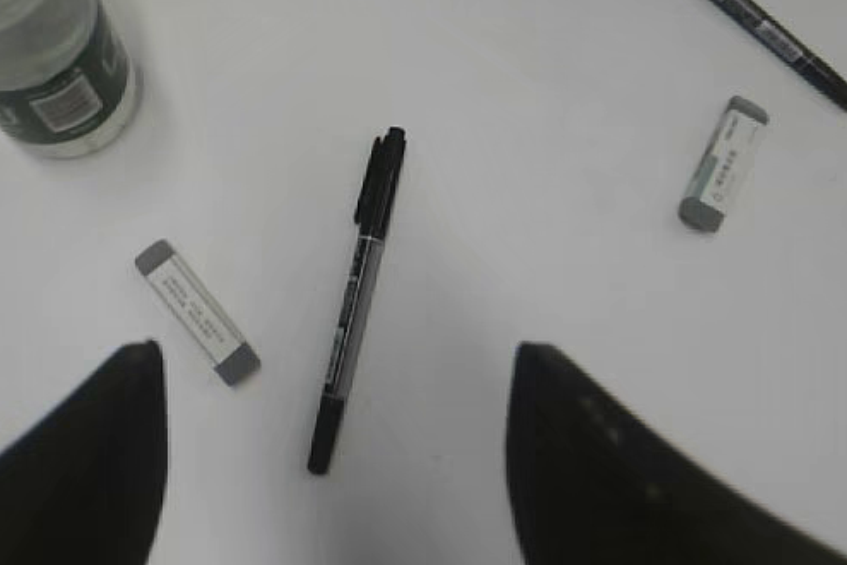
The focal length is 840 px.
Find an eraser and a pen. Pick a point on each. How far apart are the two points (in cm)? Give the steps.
Eraser: at (163, 267), depth ~ 33.5 cm
Pen: at (387, 158), depth ~ 34.9 cm
Difference across the image ~ 10.1 cm
Depth difference = 34.9 - 33.5 = 1.4 cm
Distance = sqrt(difference across the image**2 + depth difference**2) = sqrt(10.1**2 + 1.4**2) = 10.2 cm
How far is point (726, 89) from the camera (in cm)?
36.7
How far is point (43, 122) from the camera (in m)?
0.309
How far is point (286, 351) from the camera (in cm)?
33.5
